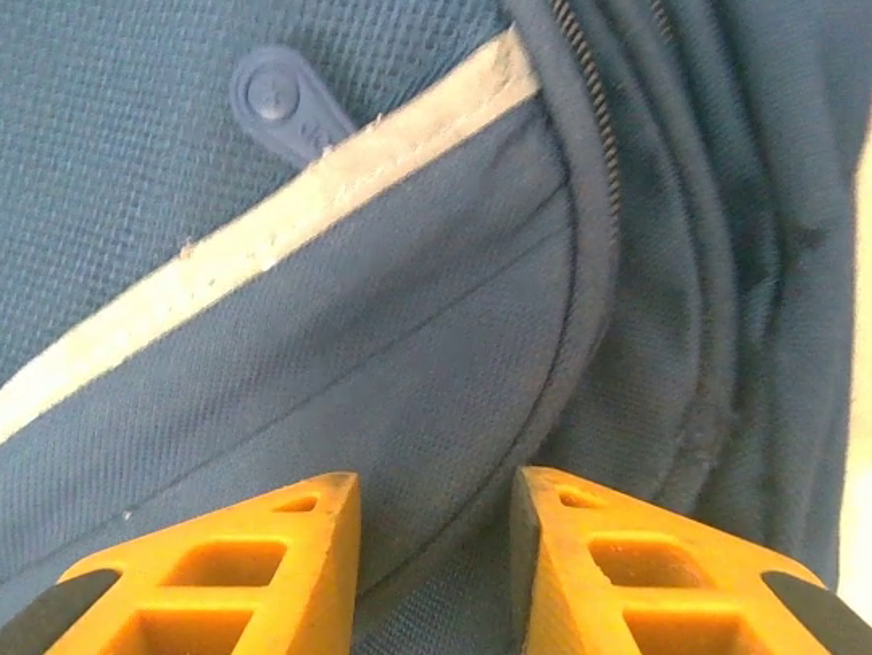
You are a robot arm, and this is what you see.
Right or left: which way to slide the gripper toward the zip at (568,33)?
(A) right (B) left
(A)
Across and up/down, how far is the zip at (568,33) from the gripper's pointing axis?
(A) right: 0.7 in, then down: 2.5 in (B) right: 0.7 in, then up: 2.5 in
(B)
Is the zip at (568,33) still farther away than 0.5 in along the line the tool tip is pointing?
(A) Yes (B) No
(A)
